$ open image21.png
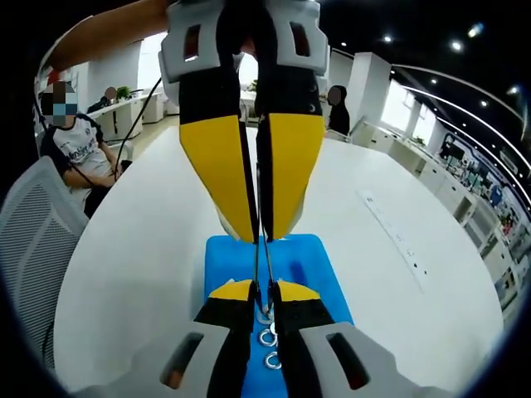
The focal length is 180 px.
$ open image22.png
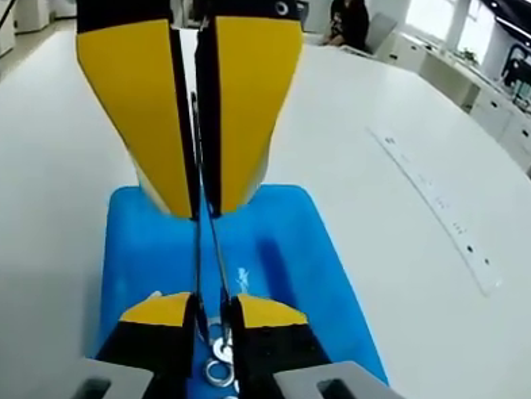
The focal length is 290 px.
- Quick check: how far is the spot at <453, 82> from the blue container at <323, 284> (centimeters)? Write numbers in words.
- three hundred twenty-six centimetres
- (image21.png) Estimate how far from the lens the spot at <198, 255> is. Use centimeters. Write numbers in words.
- twenty centimetres
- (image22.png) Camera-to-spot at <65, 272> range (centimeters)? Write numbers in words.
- fifteen centimetres
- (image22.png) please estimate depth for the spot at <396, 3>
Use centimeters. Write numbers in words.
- three hundred twenty-seven centimetres
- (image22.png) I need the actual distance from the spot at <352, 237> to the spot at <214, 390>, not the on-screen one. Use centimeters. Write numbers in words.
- seventeen centimetres
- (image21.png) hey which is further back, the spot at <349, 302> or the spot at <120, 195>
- the spot at <120, 195>
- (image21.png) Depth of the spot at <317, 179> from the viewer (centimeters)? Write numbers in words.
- forty-one centimetres
